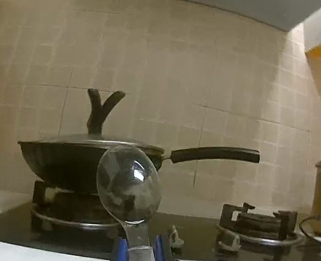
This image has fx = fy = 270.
(1) which is nearer, the spot at 240,38 or the metal spoon located at 130,181
Solution: The metal spoon located at 130,181
(2) Straight-line distance, the metal spoon located at 130,181 to the spot at 186,141? (in cm) A rough figure will do. Don't use digits.
Solution: Seventy-five centimetres
(3) Quick one: depth of the spot at 186,141? (in cm) A rough figure will do. Don't use digits.
Solution: Eighty-eight centimetres
(4) Which of the spot at 130,212 or the spot at 162,100 is the shorter distance from the camera?
Solution: The spot at 130,212
